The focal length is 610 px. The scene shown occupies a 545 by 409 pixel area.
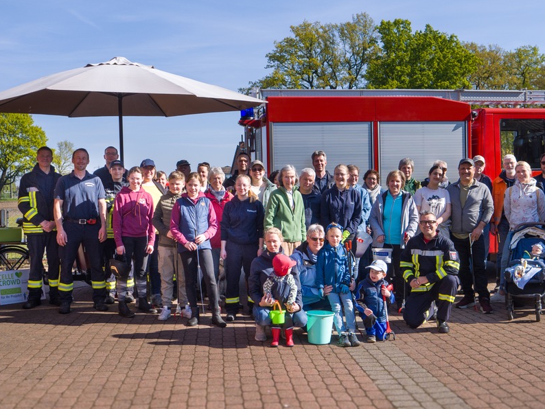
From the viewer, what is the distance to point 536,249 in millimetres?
7563

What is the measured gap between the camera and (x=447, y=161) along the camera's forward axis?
995 centimetres

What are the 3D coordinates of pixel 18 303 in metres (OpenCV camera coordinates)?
(-3.59, 1.40, 8.86)

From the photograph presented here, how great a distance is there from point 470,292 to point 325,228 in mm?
2273

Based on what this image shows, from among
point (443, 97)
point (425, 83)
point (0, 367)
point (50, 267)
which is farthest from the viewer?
point (425, 83)

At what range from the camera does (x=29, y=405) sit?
483 cm

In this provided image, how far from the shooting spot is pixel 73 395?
16.5 ft

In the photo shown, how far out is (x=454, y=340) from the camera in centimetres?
659

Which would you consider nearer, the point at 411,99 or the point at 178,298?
the point at 178,298

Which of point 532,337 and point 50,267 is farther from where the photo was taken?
point 50,267

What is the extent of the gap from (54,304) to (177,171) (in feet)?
9.33

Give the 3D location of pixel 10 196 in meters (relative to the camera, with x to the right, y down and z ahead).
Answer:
(-29.46, -0.93, 70.31)

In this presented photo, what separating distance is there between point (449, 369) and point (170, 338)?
305cm

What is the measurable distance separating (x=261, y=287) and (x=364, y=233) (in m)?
1.90

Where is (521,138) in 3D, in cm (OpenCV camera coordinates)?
(422, -112, 1007)

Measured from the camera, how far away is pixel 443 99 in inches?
392

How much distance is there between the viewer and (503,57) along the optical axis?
1974 inches

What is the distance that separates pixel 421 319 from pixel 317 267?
57.8 inches

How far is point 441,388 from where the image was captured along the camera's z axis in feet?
16.5

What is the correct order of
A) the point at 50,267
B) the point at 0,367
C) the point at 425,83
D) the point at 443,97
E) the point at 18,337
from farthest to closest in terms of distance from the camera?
1. the point at 425,83
2. the point at 443,97
3. the point at 50,267
4. the point at 18,337
5. the point at 0,367

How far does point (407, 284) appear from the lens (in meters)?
7.20

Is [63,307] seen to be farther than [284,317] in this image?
Yes

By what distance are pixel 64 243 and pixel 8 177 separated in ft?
230
